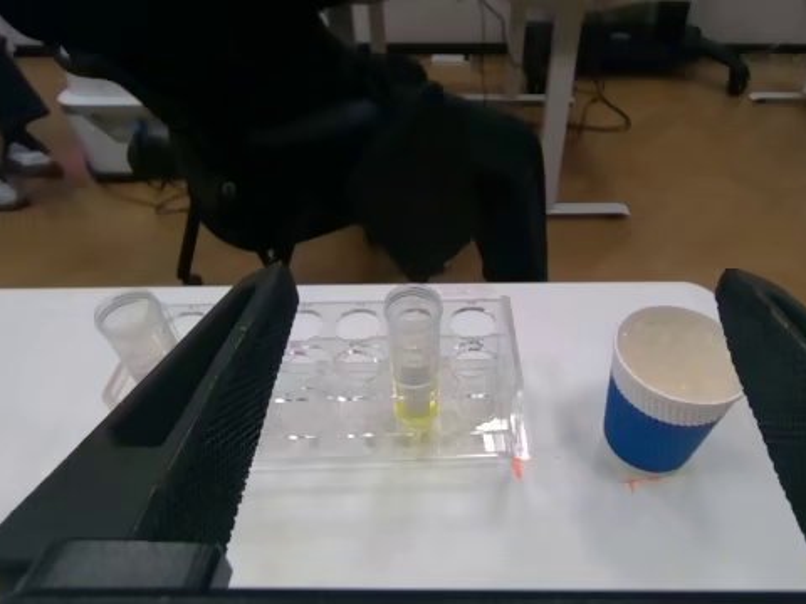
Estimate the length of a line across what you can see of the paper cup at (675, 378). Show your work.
Physical size ≈ 10.2 cm
Opposite edges: (665, 472), (684, 308)
Size in pixels = √((684 − 665)² + (472 − 308)²) = 165 px
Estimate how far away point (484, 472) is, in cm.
35.3
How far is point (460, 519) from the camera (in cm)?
33.0
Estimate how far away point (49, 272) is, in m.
1.60
